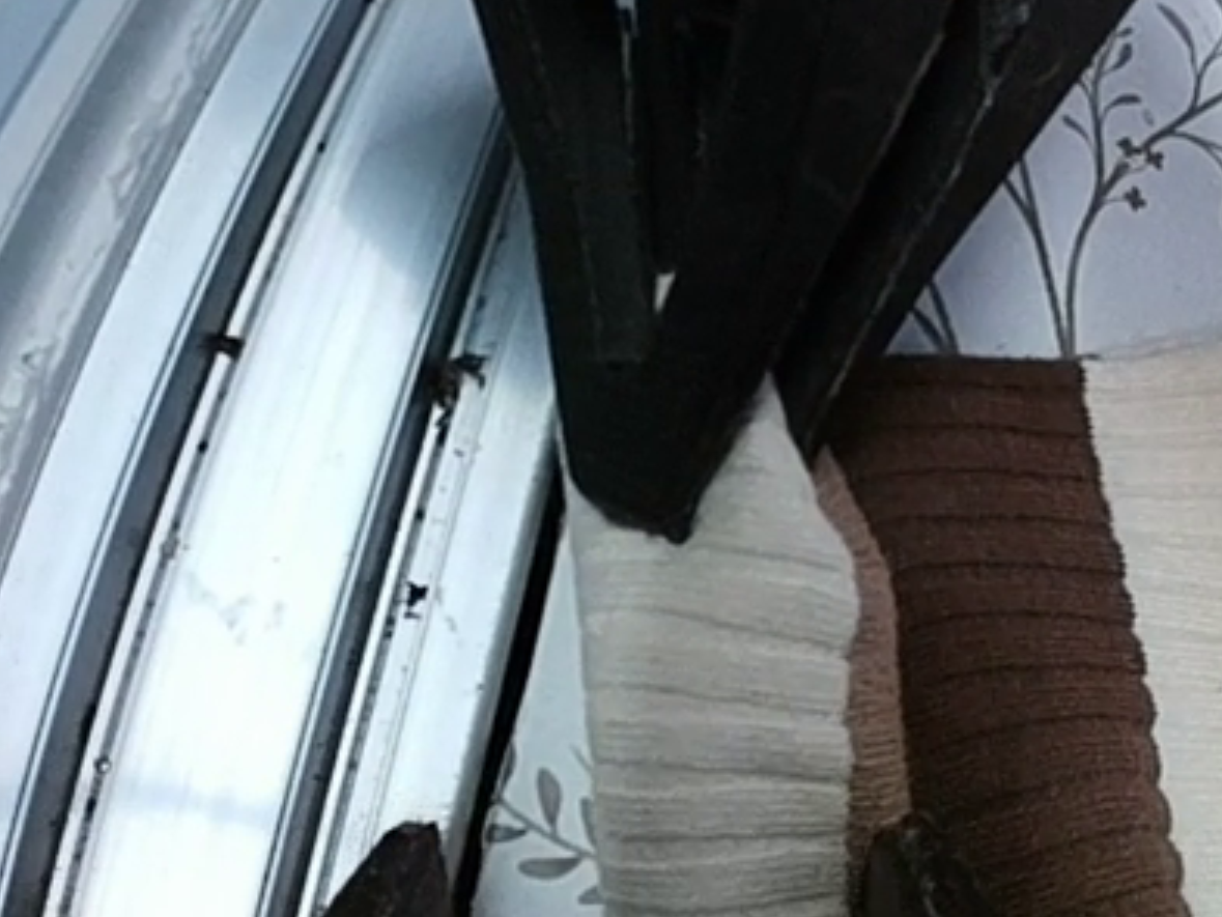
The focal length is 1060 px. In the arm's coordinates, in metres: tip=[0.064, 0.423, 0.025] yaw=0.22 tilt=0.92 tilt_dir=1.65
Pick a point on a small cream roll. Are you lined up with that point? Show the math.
Small cream roll: pixel (719, 741)
Spot straight below the gripper: (659, 867)
Offset right in the picture ≈ 0.005 m
Offset up in the picture ≈ 0.012 m
Picture right, in the arm's axes = (cos(yaw), sin(yaw)) = (cos(0.22), sin(0.22)) = (0.976, 0.218)
Picture up, in the arm's axes = (-sin(yaw), cos(yaw)) = (-0.218, 0.976)
Move = offset right * picture right + offset up * picture up = 0.005 * (0.976, 0.218) + 0.012 * (-0.218, 0.976) = (0.002, 0.013) m
Target = tip + move = (0.064, 0.423) + (0.002, 0.013) = (0.066, 0.436) m
Distance to move = sqrt(0.002^2 + 0.013^2) = 0.013 m
Lined up (within 0.02 m)? 0.013 < 0.02, so yes
